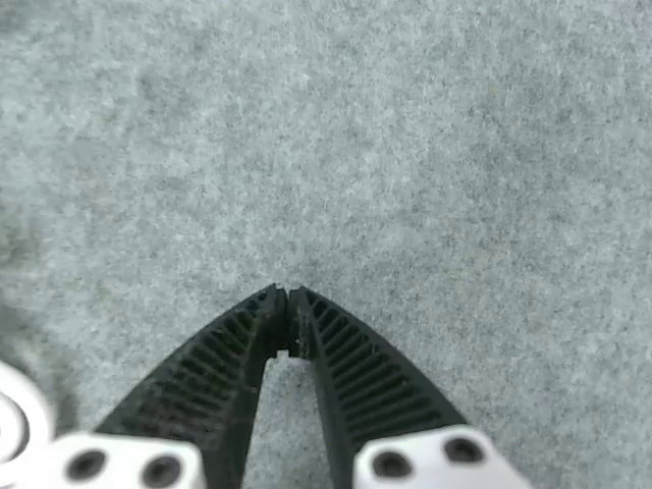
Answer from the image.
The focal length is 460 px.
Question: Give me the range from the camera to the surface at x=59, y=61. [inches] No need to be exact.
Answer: 5

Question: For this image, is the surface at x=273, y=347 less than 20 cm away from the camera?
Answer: Yep

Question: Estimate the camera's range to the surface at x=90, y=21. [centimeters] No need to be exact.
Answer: 14

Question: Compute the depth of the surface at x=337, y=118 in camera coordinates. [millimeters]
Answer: 145

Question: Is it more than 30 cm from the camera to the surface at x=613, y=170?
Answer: Nope

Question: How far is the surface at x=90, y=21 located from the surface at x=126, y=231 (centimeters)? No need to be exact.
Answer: 6

